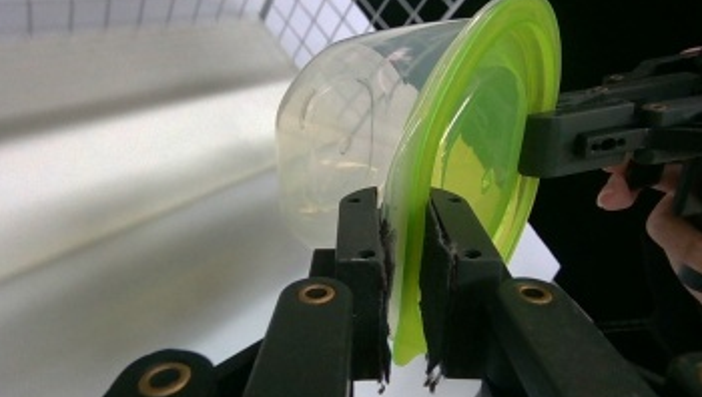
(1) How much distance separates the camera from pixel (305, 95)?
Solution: 166 millimetres
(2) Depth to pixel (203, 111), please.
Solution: 348 millimetres
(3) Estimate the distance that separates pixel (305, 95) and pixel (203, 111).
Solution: 209 millimetres
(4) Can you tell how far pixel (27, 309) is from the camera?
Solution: 235 millimetres
